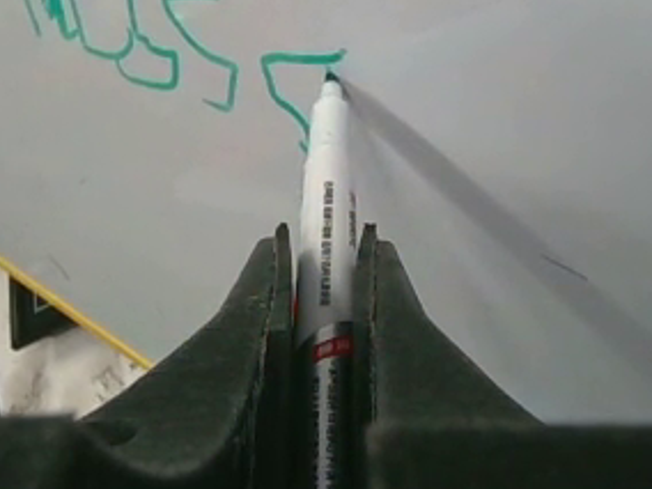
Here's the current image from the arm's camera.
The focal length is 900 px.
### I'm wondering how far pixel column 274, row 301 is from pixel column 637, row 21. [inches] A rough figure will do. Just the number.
3

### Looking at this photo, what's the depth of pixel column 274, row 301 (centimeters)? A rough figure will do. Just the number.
12

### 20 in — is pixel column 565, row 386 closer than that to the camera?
Yes

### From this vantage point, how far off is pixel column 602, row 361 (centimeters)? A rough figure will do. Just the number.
20

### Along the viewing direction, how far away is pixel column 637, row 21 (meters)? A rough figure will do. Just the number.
0.14

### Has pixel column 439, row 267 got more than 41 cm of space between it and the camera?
No

